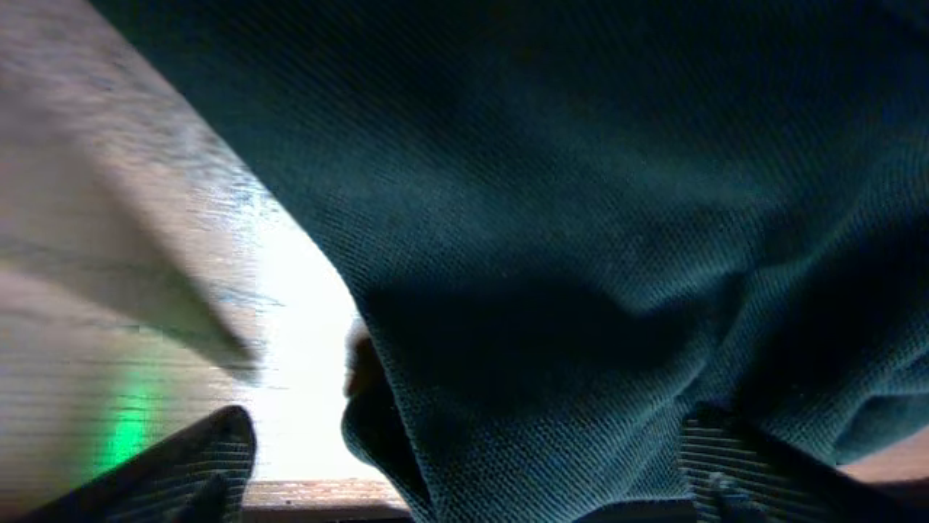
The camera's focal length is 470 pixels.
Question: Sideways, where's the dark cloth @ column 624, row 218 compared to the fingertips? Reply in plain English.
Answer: Compared with the fingertips, the dark cloth @ column 624, row 218 sits off to the side by 25 millimetres right.

